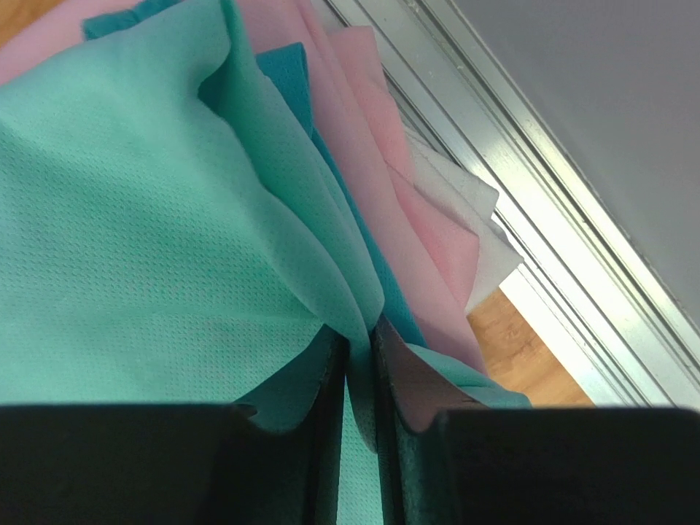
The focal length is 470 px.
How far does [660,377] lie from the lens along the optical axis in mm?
228

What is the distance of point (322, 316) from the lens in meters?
0.13

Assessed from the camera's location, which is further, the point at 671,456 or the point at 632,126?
the point at 632,126

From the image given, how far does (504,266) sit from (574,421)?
0.18 m

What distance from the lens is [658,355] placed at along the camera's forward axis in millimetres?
227

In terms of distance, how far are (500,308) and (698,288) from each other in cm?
9.9

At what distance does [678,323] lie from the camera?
8.86 inches

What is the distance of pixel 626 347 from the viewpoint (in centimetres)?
22.8

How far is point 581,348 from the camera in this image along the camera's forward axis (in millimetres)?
230

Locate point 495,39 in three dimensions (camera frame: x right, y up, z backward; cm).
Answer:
(6.6, 10.2, -21.1)

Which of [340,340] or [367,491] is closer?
[340,340]

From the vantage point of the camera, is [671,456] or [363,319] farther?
[363,319]

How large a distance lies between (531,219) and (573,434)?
0.689ft

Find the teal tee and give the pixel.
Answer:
(286, 79)

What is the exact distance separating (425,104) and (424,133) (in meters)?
0.01

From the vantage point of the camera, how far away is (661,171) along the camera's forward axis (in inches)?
8.33

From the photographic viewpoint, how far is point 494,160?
0.734ft

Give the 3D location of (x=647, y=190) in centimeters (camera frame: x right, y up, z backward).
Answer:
(14.0, 3.4, -21.5)
